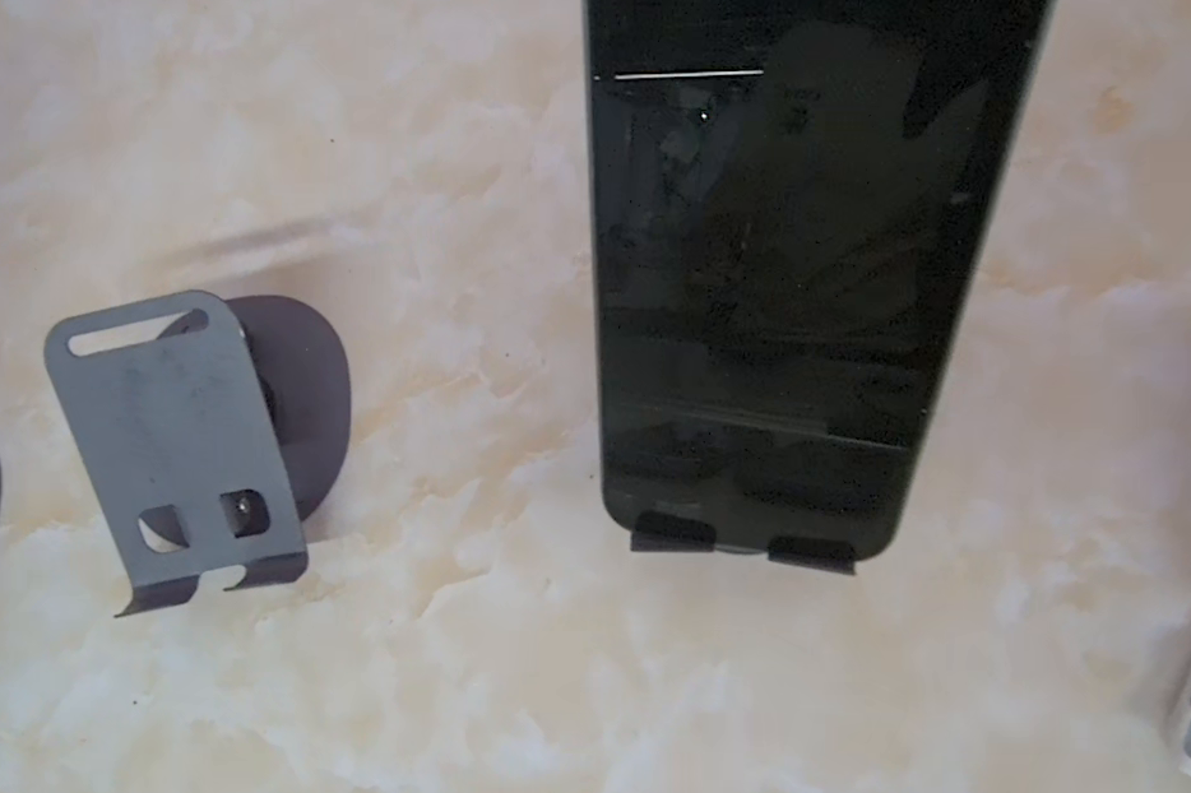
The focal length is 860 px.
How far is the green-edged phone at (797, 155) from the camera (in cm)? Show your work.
True size ≈ 6.9 cm
Endpoints: (591, 155), (1006, 155)
Size in the image = 1006 − 591 = 415 px
Distance = focal length × true size / size in the image = 860 × 6.9 / 415 = 14.3 cm
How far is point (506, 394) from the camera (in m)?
0.28
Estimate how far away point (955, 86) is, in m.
0.14
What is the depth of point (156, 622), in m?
0.28
